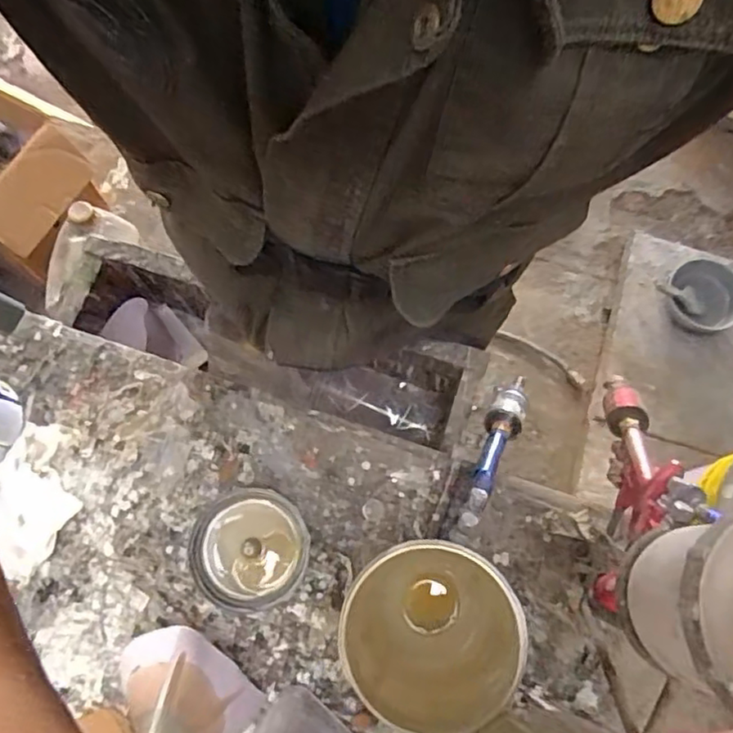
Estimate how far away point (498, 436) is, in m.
0.54
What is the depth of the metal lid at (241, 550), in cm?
54.9
